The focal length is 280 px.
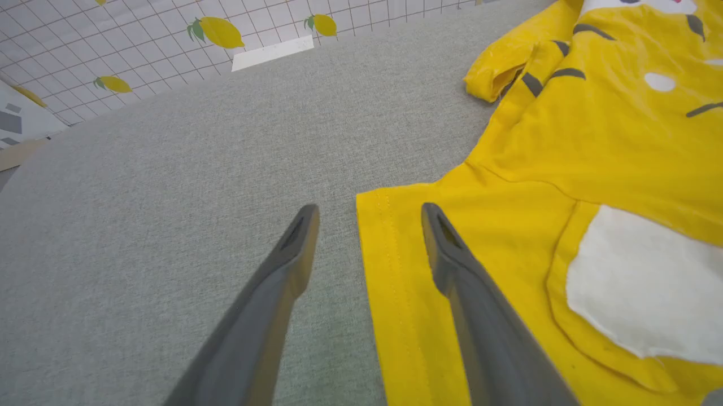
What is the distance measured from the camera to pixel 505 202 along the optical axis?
0.467ft

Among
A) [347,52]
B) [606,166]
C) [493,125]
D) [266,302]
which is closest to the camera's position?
[266,302]

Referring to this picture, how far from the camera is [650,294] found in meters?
0.109

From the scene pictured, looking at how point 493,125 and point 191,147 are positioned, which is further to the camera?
point 191,147

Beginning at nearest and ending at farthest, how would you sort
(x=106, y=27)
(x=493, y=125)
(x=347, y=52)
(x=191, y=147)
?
(x=493, y=125)
(x=191, y=147)
(x=347, y=52)
(x=106, y=27)

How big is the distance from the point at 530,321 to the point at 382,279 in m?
0.066

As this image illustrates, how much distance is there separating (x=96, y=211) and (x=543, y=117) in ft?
1.006

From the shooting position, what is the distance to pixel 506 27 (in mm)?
243

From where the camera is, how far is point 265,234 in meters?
0.161

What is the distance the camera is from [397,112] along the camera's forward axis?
19.8 cm

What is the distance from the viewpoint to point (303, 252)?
8.5 centimetres

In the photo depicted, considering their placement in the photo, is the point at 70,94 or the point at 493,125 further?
the point at 70,94

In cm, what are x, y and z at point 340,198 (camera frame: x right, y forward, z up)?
(-1.1, 16.6, -0.2)

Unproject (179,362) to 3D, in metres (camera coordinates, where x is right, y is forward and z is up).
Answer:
(-0.089, 0.133, -0.084)

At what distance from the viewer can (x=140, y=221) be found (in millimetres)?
184

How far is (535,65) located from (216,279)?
8.87 inches

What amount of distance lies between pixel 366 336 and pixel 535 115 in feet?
0.486

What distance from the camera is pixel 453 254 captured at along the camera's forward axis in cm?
8.2

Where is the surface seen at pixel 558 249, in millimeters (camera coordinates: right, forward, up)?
(92, 125, -26)

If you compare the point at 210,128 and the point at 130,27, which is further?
the point at 130,27

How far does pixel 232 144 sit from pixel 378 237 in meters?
0.138

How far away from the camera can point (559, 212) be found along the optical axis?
13.4 cm

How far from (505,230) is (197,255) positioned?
0.170 meters
